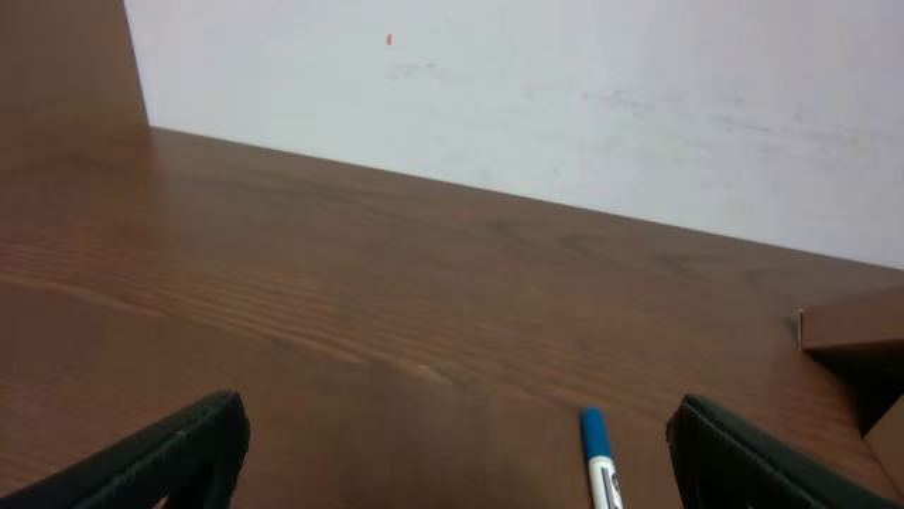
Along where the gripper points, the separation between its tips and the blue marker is 11 cm.
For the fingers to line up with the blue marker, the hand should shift 8 cm to the right.
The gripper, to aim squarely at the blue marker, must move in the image down.
